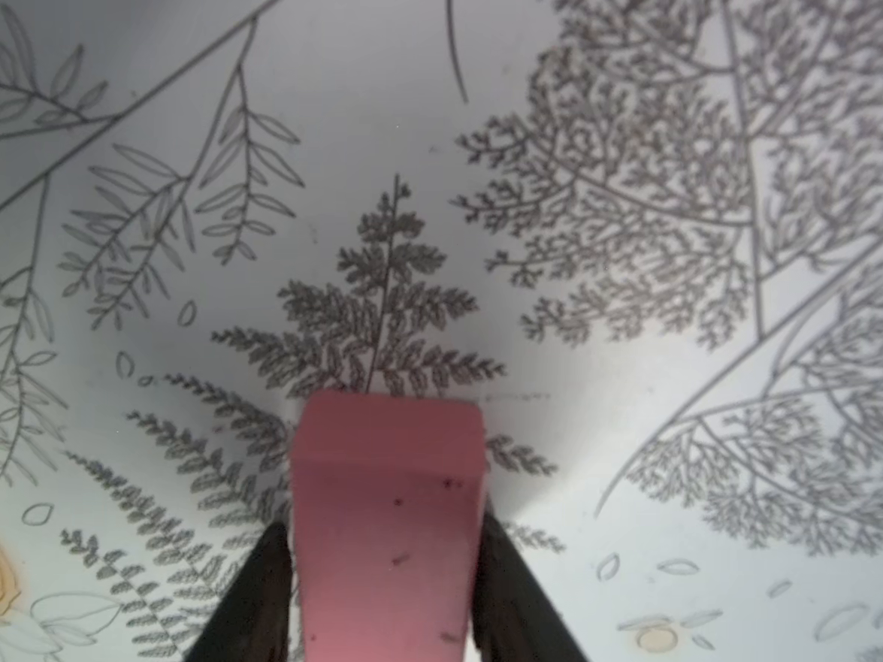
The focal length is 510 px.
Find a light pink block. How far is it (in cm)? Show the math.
Position in the image: (388, 460)
Edge pixels: (294, 548), (477, 548)
Apparent size = 477 - 294 = 183 px
Physical size ≈ 3.0 cm
Depth = focal length · physical size / apparent size = 510 · 3.0 / 183 = 8.4 cm
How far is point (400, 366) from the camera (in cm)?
8.4
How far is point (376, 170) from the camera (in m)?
0.072
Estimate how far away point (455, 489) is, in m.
0.075
